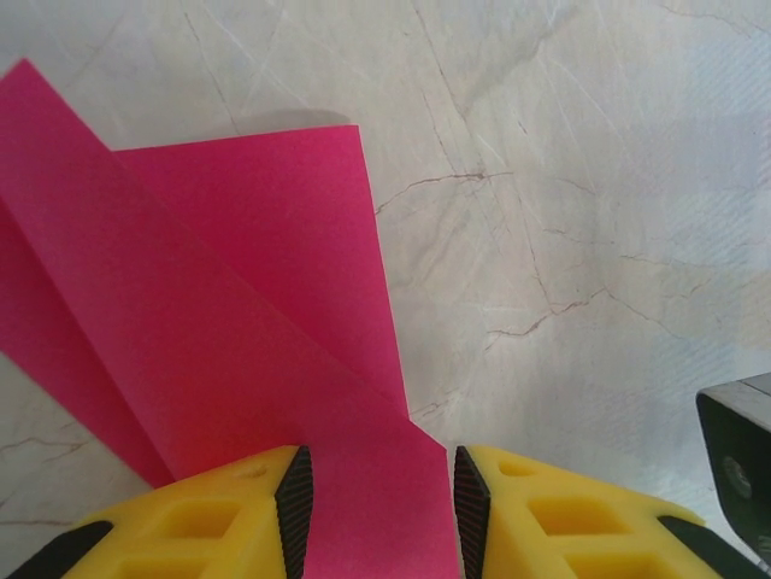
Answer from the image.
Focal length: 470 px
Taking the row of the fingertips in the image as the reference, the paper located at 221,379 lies above it.
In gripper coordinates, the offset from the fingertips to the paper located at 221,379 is 3 centimetres left, 2 centimetres up and 0 centimetres forward.
